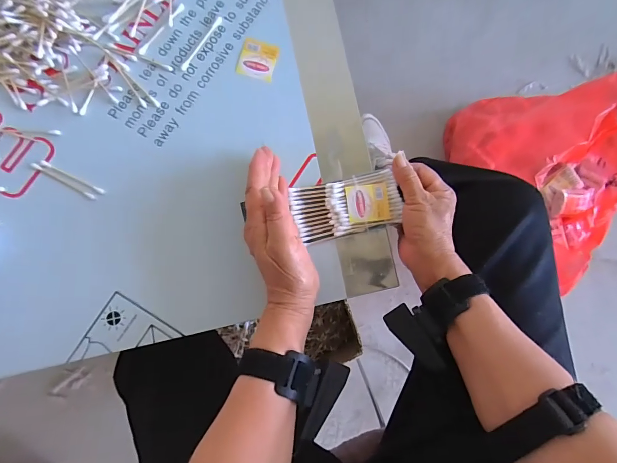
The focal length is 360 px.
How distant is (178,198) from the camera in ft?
1.296

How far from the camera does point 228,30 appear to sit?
1.335ft

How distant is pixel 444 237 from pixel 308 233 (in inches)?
5.46

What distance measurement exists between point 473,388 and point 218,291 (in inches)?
10.42

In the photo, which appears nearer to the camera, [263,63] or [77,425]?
[263,63]

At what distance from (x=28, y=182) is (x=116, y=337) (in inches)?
7.32

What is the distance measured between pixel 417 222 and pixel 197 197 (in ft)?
0.774

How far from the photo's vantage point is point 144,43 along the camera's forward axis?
40.6 cm

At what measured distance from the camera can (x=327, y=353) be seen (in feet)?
2.493

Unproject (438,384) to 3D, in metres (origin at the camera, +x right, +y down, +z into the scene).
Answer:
(0.117, 0.137, 0.310)

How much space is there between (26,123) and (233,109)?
0.700 ft

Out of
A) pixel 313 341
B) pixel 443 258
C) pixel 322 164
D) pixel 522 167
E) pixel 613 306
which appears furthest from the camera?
pixel 613 306

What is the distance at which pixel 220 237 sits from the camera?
39.7 centimetres

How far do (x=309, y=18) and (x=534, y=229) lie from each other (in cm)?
34.0

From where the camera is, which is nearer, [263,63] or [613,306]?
[263,63]

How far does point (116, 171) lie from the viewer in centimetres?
39.4

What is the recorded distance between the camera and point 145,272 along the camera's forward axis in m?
0.386

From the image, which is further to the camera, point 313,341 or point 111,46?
point 313,341

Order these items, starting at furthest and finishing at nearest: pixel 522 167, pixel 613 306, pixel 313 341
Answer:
pixel 613 306, pixel 313 341, pixel 522 167

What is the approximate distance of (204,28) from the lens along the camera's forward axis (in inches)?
16.06

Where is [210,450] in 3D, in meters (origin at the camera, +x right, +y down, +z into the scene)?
(-0.069, 0.157, 0.260)

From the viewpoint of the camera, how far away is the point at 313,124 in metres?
0.394

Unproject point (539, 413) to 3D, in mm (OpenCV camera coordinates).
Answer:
(160, 126, 234)
